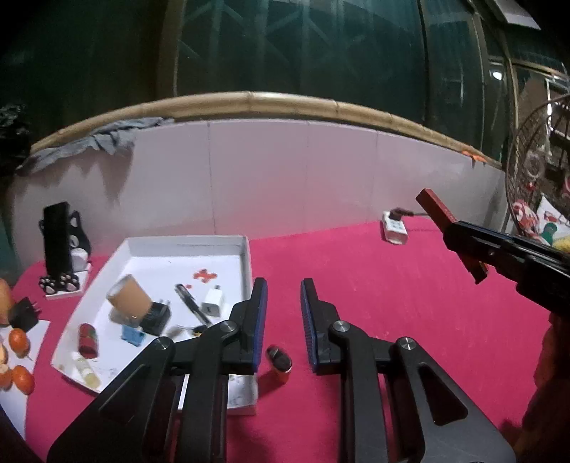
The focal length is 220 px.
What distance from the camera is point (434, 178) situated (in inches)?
24.38

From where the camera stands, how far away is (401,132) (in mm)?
552

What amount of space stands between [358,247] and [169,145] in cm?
43.0

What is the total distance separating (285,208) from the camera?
18.52 inches

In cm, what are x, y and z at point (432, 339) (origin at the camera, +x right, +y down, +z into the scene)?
(21.2, 14.9, 23.0)

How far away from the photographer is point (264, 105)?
1.295 feet

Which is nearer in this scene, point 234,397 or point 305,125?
point 234,397

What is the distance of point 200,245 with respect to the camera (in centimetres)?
39.7

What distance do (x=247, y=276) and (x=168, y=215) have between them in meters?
0.207

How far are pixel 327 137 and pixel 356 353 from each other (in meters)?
0.452

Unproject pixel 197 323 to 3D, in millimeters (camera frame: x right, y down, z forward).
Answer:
(-113, 120, 262)

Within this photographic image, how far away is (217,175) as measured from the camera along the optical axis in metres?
0.394

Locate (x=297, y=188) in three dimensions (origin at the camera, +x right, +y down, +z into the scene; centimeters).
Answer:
(3.3, -9.5, 46.1)

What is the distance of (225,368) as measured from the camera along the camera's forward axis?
65 mm

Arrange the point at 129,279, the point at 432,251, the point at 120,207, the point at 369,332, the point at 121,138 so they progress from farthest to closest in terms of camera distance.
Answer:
the point at 432,251, the point at 120,207, the point at 121,138, the point at 369,332, the point at 129,279

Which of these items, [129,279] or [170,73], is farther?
[170,73]

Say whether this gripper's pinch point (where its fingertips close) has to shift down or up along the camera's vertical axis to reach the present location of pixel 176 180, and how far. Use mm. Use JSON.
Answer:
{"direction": "up", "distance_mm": 135}

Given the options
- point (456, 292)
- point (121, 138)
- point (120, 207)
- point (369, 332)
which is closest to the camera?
point (369, 332)

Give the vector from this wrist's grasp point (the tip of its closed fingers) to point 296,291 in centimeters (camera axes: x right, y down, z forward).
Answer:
(2.3, 5.5, 20.4)

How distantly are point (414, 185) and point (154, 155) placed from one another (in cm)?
69.6

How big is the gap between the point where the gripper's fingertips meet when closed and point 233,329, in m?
0.057

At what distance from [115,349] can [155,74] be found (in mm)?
538

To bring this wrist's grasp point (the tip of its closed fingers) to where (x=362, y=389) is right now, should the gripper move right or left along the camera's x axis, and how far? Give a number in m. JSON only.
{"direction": "right", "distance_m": 0.023}

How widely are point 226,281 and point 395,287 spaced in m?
0.288

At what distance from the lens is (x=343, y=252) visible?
1.433 ft

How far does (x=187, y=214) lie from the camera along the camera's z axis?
1.323 ft

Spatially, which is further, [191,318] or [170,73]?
[170,73]
